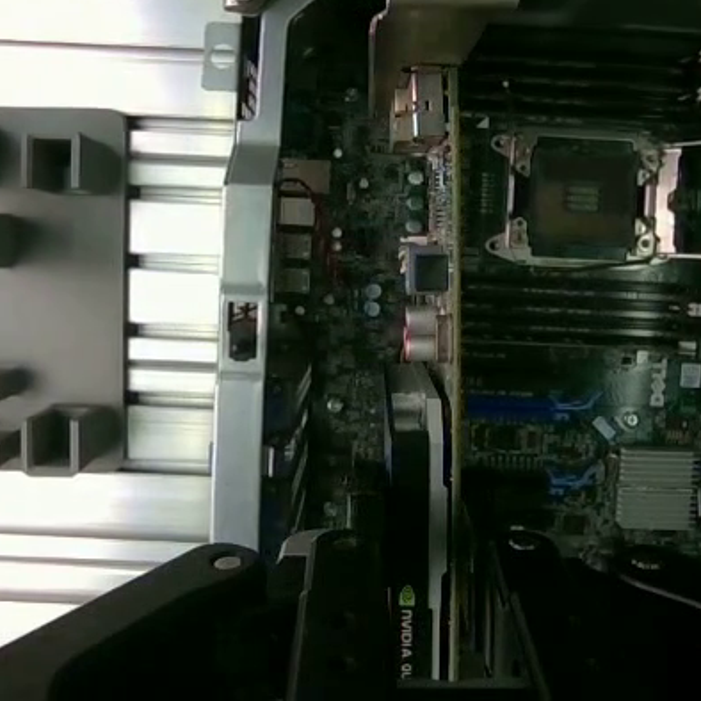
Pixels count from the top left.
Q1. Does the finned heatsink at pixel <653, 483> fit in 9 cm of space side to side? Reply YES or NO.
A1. YES.

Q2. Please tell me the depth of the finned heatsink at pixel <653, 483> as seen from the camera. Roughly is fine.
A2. ~39 cm.

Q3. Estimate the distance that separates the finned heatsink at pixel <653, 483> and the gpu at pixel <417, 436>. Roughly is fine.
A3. ~29 cm.

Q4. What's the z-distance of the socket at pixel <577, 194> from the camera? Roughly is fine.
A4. ~38 cm.

